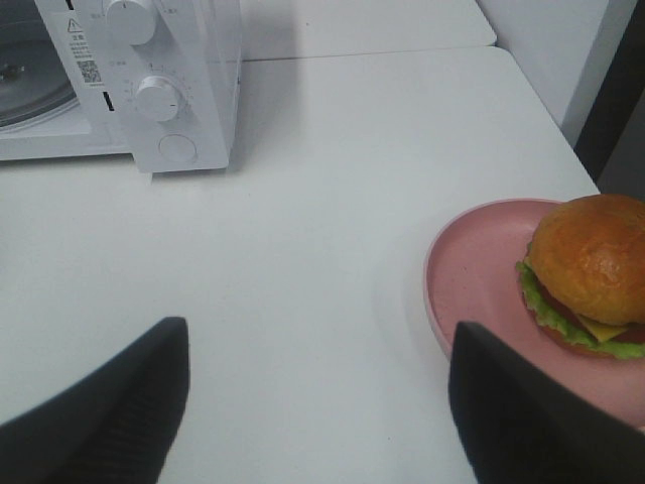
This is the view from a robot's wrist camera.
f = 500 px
[INFO] the round pink plate at (474, 273) lateral offset from the gripper axis: Right 13.3 cm
[INFO] TCP correction for the white microwave at (182, 91): Left 11.6 cm, up 2.3 cm
[INFO] the burger at (587, 275) axial distance ahead of gripper: 19.8 cm
[INFO] the burger at (587, 275) horizontal side vs hand: Right
